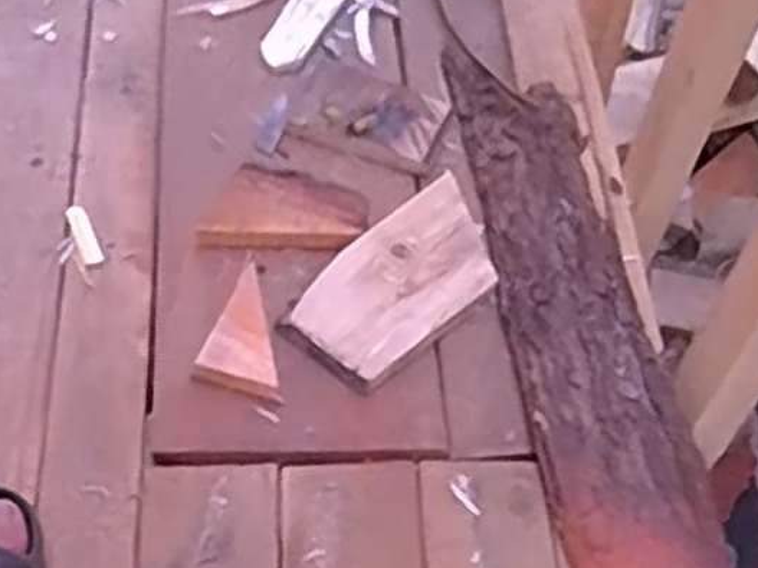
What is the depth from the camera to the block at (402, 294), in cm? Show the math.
Edges: (311, 354), (478, 223)
Physical size across the line of sight ~ 15.1 cm
Size in pixels = sqrt((478 - 311)**2 + (354 - 223)**2) = 212 px
Focal length ~ 1140 px
Distance from the camera = focal length * physical size / size in pixels = 1140 * 15.1 / 212 = 81.2 cm
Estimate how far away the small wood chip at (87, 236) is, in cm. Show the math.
Edges: (71, 206), (96, 266)
Physical size across the line of sight ~ 4.8 cm
Size in pixels = sqrt((96 - 71)**2 + (266 - 206)**2) = 65 px
Distance from the camera = focal length * physical size / size in pixels = 1140 * 4.8 / 65 = 84.2 cm
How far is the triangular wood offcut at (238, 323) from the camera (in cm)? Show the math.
Edges: (249, 257), (274, 400)
Physical size across the line of sight ~ 9.9 cm
Size in pixels = sqrt((274 - 249)**2 + (400 - 257)**2) = 145 px
Distance from the camera = focal length * physical size / size in pixels = 1140 * 9.9 / 145 = 77.8 cm
